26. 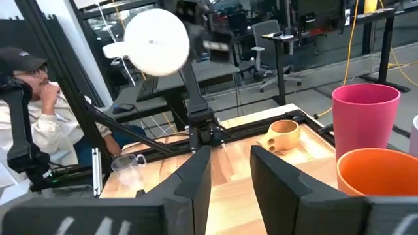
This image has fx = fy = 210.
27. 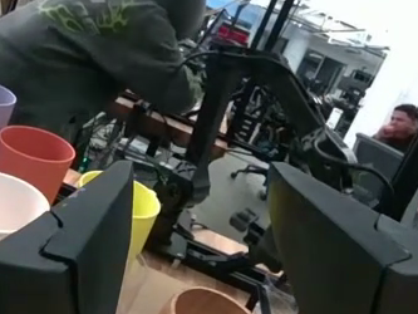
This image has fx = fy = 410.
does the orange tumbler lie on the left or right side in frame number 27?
left
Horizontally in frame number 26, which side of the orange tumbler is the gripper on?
left
